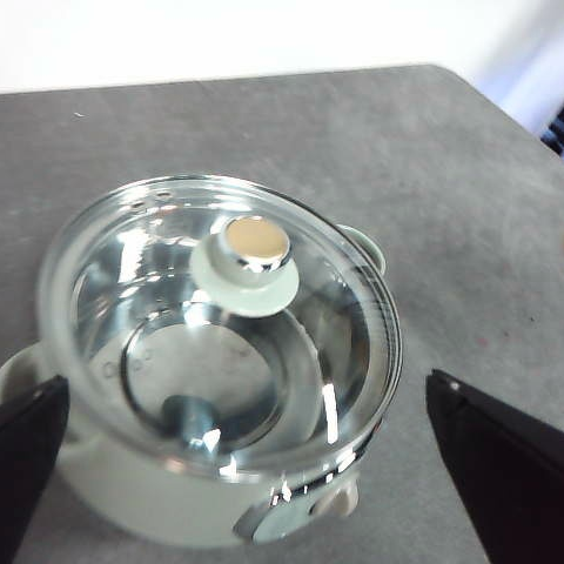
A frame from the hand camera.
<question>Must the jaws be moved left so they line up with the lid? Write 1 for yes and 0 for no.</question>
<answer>1</answer>
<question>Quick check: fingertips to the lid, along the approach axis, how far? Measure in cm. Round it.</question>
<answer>Close to 33 centimeters.</answer>
